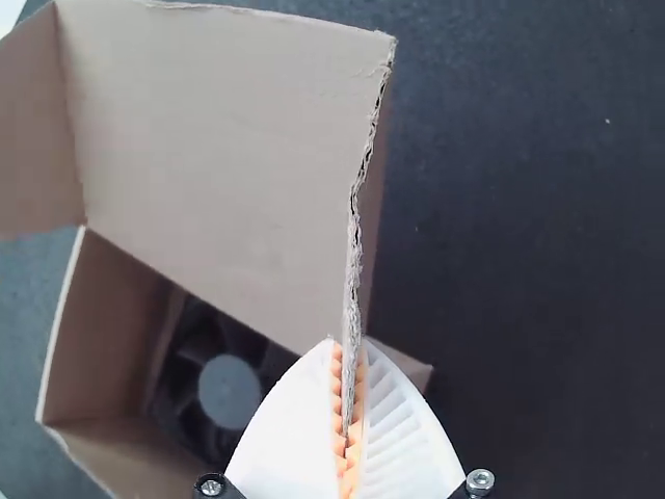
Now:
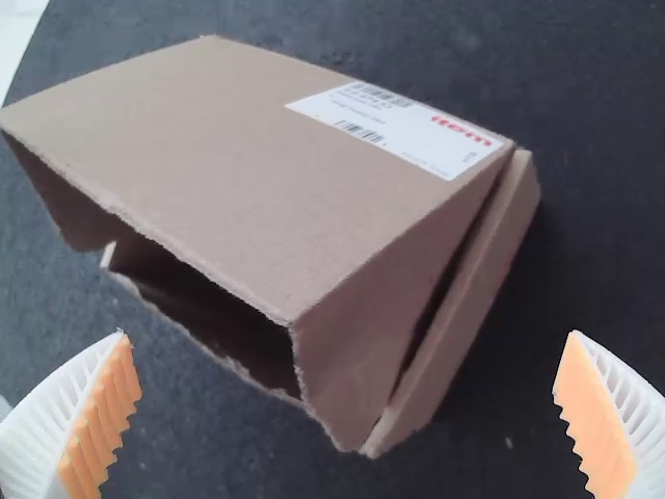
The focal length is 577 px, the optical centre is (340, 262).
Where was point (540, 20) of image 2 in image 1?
[455, 158]
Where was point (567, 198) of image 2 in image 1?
[465, 366]
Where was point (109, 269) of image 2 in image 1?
[40, 426]
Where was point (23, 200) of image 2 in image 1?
out of view
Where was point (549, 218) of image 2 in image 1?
[444, 387]
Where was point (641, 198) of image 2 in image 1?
[546, 367]
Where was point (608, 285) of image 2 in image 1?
[501, 452]
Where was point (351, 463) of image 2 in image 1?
out of view
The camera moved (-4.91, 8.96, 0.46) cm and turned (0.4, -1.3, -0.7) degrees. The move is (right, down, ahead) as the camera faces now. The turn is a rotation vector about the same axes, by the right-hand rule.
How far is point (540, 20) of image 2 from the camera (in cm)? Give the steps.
Match in image 1: (455, 158)
Lens distortion: too large to triangulate
Depth ~ 28.6 cm
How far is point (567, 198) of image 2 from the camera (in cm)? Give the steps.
Match in image 1: (465, 366)
Lens distortion: too large to triangulate
Depth ~ 27.6 cm
